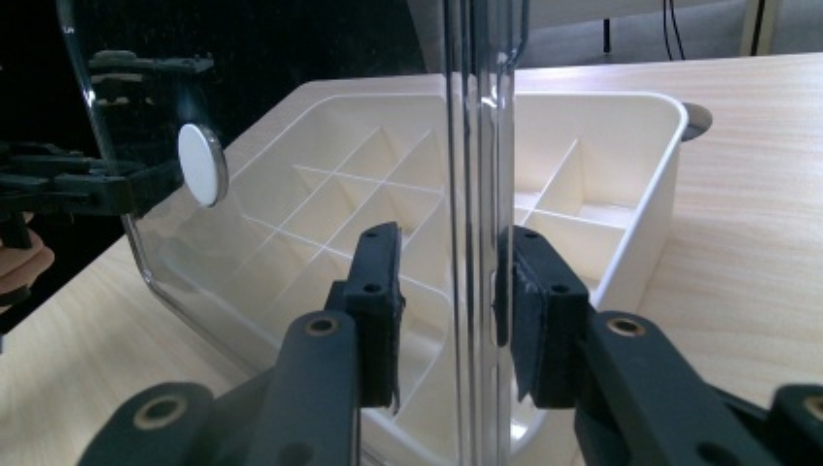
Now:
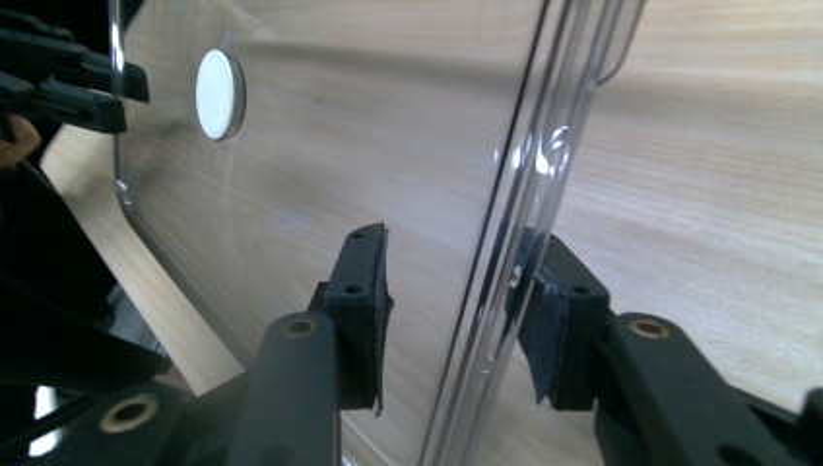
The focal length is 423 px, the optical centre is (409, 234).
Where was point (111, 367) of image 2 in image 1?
out of view
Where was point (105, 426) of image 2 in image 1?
on the gripper
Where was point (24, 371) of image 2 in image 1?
out of view
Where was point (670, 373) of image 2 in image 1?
on the gripper
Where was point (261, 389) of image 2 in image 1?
on the gripper
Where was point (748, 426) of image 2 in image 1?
on the gripper
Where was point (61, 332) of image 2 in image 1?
out of view
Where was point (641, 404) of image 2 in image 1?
on the gripper
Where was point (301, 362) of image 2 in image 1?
on the gripper
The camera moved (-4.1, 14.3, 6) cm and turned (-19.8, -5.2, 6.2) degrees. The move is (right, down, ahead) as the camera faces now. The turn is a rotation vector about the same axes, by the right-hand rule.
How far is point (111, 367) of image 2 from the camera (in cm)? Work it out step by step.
Same point in image 1: out of view, so can't triangulate
Estimated depth ≈ 49.5 cm
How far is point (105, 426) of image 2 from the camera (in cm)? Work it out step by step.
Same point in image 1: it moves with the camera, so can't triangulate
Estimated depth ≈ 5.4 cm
